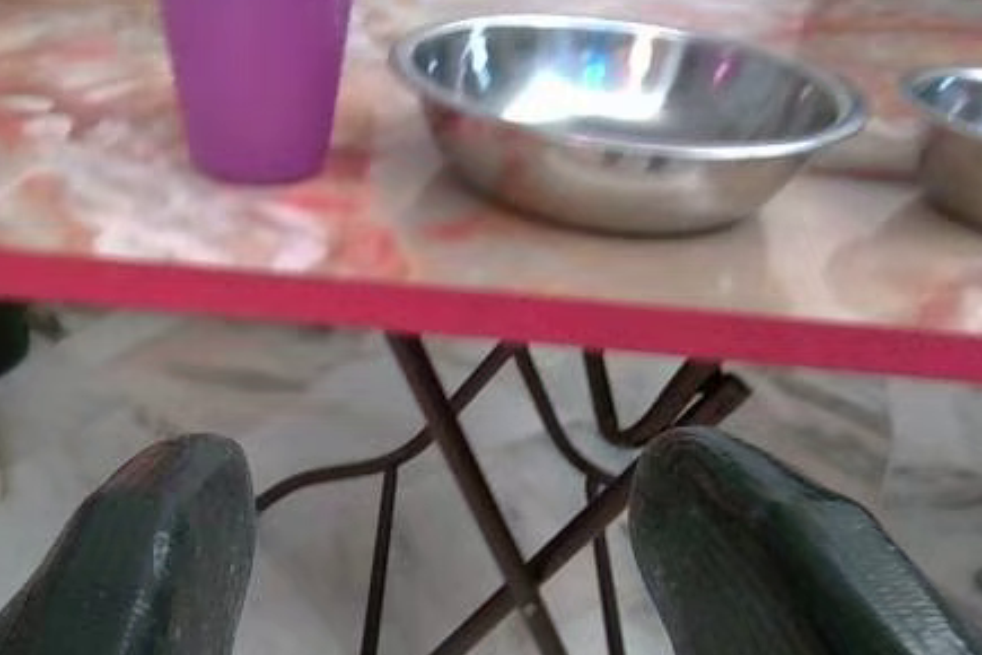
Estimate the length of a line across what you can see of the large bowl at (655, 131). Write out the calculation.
Actual size ≈ 13.5 cm
Endpoints: (422, 109), (831, 148)
Apparent size = sqrt((831 - 422)^2 + (148 - 109)^2) = 411 px
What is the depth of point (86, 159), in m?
0.355
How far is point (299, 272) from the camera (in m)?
0.284
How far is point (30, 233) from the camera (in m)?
0.296
